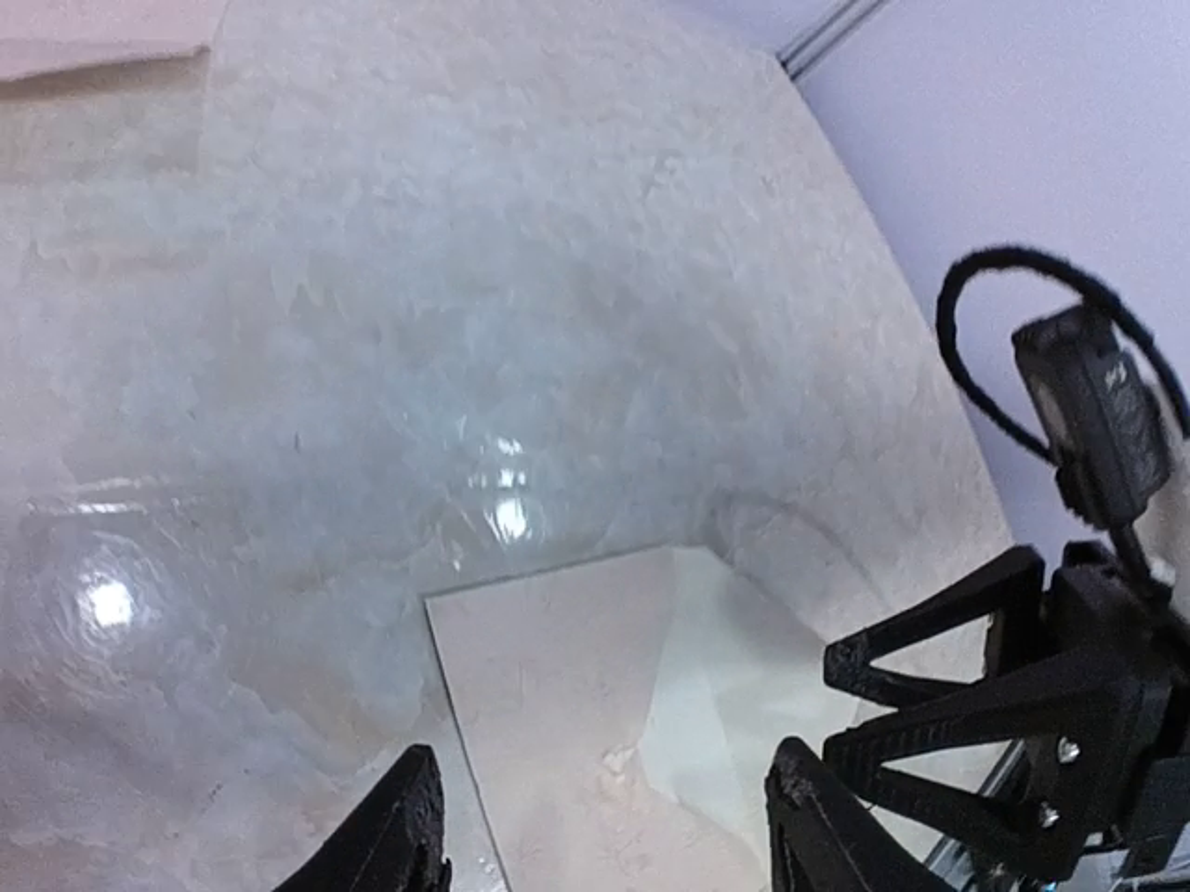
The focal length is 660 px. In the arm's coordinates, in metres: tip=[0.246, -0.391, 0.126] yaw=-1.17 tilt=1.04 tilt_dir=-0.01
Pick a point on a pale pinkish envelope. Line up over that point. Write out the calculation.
Pale pinkish envelope: pixel (108, 26)
Where the gripper would land: (390, 753)
Gap right in the picture ≈ -0.197 m
Gap up in the picture ≈ 0.280 m
Picture right, in the arm's axes = (cos(yaw), sin(yaw)) = (cos(-1.17), sin(-1.17)) = (0.390, -0.921)
Picture up, in the arm's axes = (-sin(yaw), cos(yaw)) = (0.921, 0.390)
Move = gap right * picture right + gap up * picture up = -0.197 * (0.390, -0.921) + 0.280 * (0.921, 0.390) = (0.181, 0.291) m
Goal = tip + move = (0.246, -0.391) + (0.181, 0.291) = (0.427, -0.100) m
Distance to move = sqrt(0.181^2 + 0.291^2) = 0.343 m
Lined up before moving (within 0.02 m)? 0.343 >= 0.02, so no
